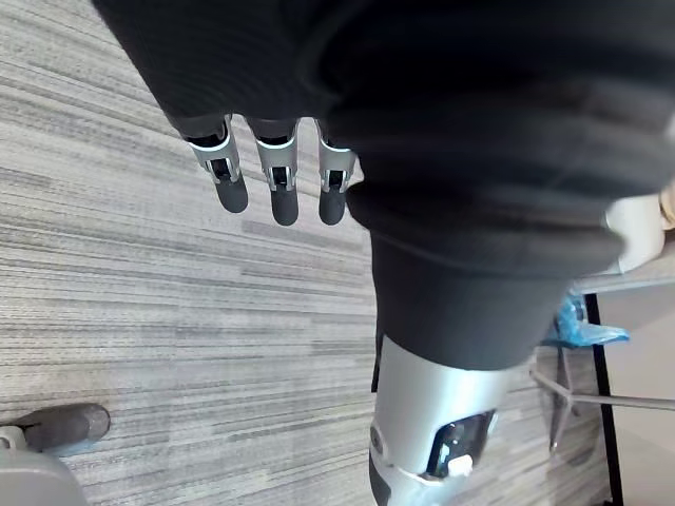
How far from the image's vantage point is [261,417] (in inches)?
23.70

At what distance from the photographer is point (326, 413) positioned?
2.213ft

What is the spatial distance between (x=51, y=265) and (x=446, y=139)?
0.608 metres

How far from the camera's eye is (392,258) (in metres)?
0.060

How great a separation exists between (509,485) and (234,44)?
1309 millimetres

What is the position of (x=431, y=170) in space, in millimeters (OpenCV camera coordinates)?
(14, -15, 52)

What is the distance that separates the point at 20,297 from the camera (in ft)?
1.452

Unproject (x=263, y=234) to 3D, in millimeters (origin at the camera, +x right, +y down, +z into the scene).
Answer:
(-168, -59, 649)

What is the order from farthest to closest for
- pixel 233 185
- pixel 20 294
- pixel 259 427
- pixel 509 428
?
pixel 509 428 > pixel 259 427 > pixel 20 294 > pixel 233 185

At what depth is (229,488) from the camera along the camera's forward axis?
561 millimetres

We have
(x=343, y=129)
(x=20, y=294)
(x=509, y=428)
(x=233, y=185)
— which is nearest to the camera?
(x=343, y=129)

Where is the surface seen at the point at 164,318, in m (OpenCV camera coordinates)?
(-0.303, 0.092, 0.534)

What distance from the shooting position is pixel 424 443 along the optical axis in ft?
0.217

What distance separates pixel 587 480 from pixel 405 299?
1853mm

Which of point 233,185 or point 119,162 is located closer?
point 233,185

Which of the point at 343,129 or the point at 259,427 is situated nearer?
the point at 343,129

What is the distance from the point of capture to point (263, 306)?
2.054 ft

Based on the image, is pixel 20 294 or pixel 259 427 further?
pixel 259 427

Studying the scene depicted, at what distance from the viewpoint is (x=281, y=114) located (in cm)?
8.2

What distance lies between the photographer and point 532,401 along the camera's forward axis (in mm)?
1178

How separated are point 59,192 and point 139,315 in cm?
21.7

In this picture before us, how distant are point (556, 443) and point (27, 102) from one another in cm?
174.7

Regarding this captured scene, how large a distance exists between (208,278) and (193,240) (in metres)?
0.072
